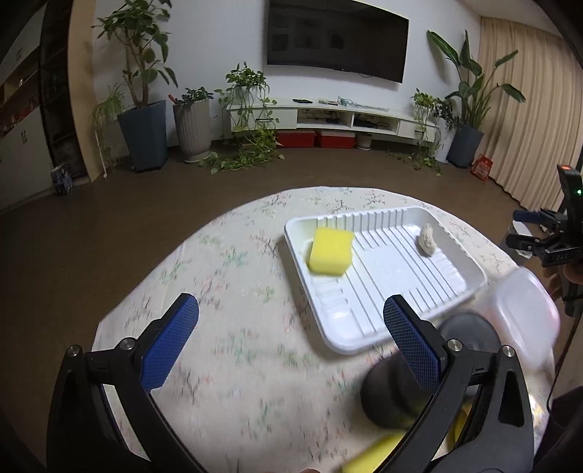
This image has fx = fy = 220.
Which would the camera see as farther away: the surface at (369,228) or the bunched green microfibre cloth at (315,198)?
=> Not in frame
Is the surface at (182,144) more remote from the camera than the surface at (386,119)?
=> Nope
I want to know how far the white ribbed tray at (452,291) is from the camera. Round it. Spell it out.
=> Twenty-six centimetres
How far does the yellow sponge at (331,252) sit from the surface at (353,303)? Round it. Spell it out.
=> Seven centimetres
